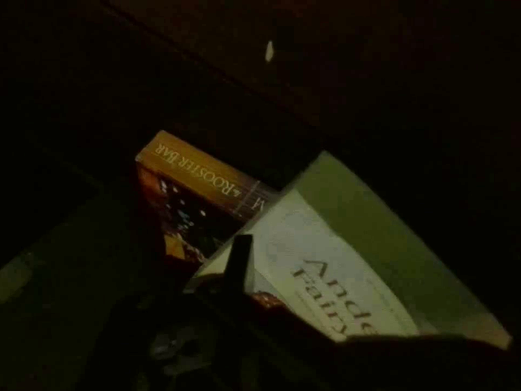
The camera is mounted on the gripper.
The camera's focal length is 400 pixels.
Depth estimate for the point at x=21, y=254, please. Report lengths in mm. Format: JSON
{"estimate_mm": 303}
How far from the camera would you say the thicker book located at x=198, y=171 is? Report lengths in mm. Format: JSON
{"estimate_mm": 240}
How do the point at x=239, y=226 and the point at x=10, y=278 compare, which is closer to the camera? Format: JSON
{"estimate": "point at x=239, y=226"}
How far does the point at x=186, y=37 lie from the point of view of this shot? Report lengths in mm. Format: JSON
{"estimate_mm": 203}
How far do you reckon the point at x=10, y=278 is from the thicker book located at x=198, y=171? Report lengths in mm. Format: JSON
{"estimate_mm": 169}
